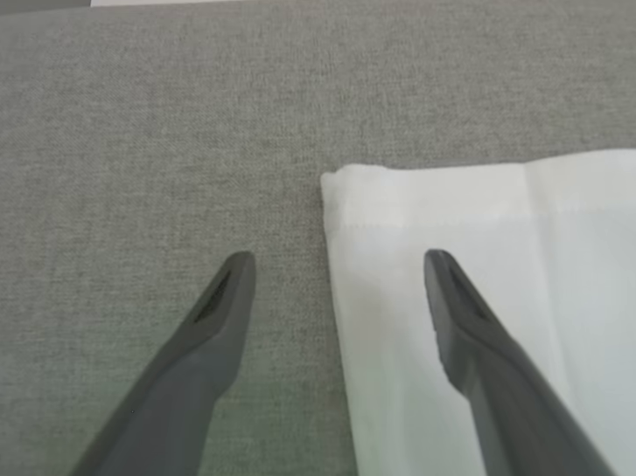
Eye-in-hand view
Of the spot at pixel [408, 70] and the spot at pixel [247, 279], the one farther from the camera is the spot at pixel [408, 70].
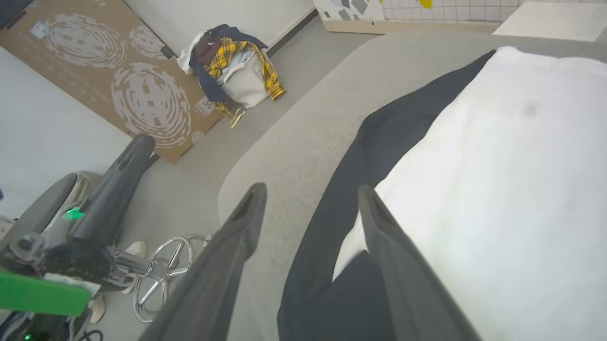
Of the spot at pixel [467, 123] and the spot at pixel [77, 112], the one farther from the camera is the spot at pixel [77, 112].
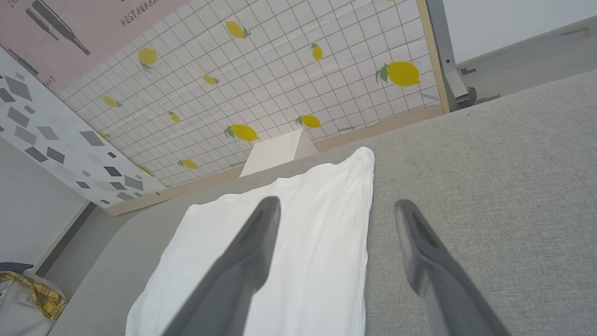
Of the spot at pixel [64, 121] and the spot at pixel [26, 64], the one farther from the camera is the spot at pixel [64, 121].
